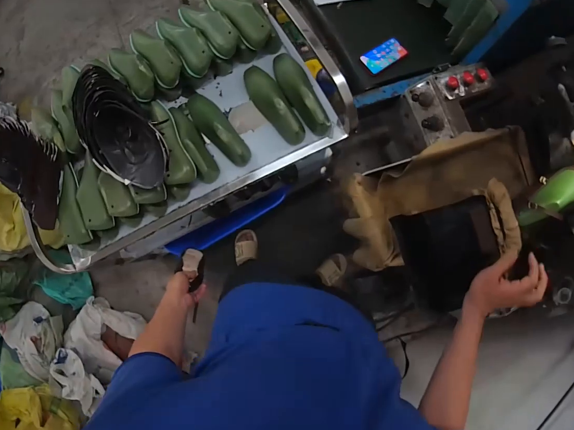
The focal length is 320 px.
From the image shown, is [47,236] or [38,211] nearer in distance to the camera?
[38,211]

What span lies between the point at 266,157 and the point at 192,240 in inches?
23.87

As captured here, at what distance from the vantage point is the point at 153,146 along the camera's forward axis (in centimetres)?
67.7

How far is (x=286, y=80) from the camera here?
2.536ft

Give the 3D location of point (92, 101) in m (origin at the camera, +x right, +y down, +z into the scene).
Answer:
(-0.444, -0.275, 0.617)

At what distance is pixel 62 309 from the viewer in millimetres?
1467

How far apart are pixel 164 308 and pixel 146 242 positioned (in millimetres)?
588

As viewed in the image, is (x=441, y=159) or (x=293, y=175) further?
(x=293, y=175)

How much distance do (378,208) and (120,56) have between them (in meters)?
0.84

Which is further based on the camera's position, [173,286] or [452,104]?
[452,104]

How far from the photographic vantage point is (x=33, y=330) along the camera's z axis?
52.26 inches

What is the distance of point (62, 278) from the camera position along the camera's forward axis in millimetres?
1467

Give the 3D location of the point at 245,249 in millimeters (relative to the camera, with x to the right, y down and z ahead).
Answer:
(-201, 167, 1526)

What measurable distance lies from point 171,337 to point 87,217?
41.6 cm

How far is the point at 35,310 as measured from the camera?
145.7cm

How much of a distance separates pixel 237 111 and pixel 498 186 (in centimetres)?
66.3

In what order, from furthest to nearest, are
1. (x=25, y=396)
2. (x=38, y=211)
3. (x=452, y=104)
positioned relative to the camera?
(x=25, y=396) → (x=452, y=104) → (x=38, y=211)

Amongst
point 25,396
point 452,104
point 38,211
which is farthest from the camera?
point 25,396

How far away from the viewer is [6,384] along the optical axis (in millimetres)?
1269

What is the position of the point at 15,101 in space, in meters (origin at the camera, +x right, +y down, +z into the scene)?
(-2.042, -0.927, 1.693)

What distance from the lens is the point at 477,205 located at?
1.675 feet

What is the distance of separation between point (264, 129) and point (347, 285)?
0.96m

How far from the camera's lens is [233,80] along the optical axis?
0.84 meters
